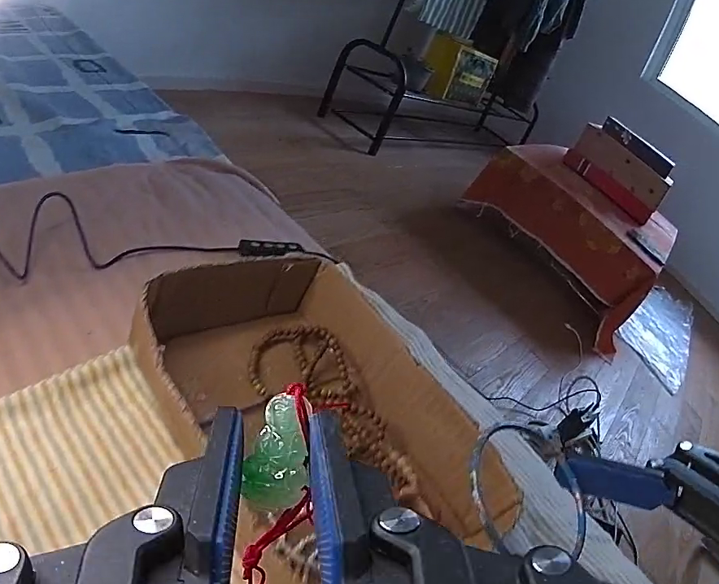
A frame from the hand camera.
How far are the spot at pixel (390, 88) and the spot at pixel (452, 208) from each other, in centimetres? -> Looks like 52.1 cm.
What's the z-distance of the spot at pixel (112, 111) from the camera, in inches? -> That's 26.2 in.
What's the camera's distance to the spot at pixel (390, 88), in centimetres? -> About 181.9 cm.
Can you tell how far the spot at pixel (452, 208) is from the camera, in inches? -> That's 70.3 in.
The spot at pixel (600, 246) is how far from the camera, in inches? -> Approximately 58.4 in.
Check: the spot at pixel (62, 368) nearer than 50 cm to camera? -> Yes.
